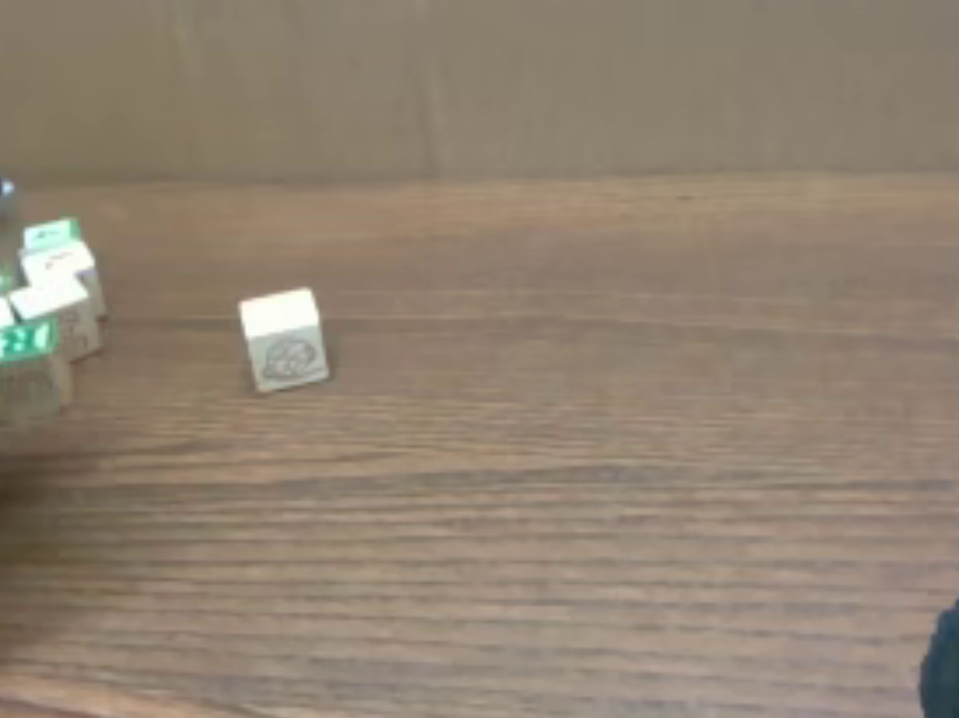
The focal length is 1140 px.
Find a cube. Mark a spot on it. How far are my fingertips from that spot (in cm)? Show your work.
Where the fingertips would meet: at (382, 647), depth ~ 9.5 cm
Cube: at (281, 334), depth ~ 45.9 cm
Ahead = object depth - fingertip depth = 45.9 - 9.5 = 36.4 cm
Right of the fingertips ~ -4.1 cm
Down from the fingertips ~ 0.7 cm
Straight-line distance = sqrt(ahead**2 + right**2 + down**2) = sqrt(36.4**2 + (-4.1)**2 + 0.7**2) = 36.6 cm
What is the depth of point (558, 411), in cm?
43.4
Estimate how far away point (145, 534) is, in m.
0.400
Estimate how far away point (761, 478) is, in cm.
38.3
